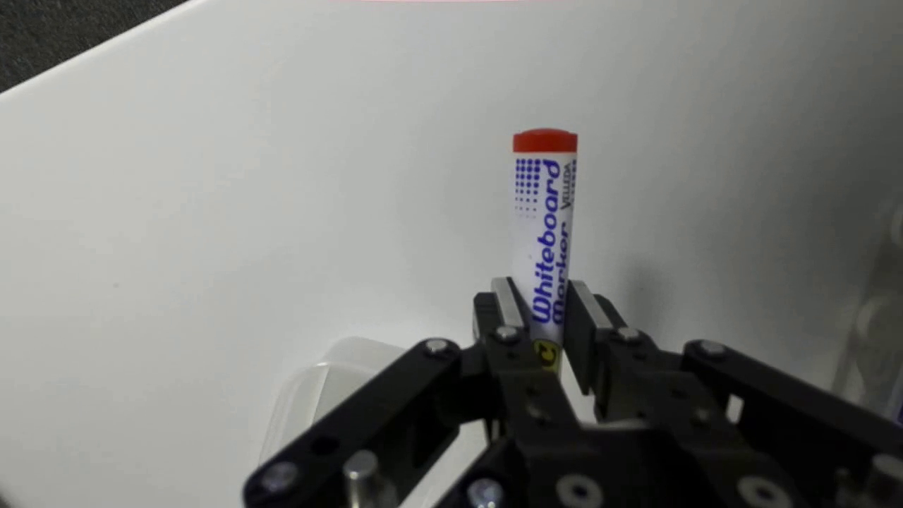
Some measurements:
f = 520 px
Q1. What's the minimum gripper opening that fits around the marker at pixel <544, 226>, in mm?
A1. 18 mm.

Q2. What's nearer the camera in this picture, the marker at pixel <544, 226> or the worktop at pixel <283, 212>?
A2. The marker.

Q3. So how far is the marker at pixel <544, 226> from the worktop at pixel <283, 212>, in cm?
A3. 16 cm.

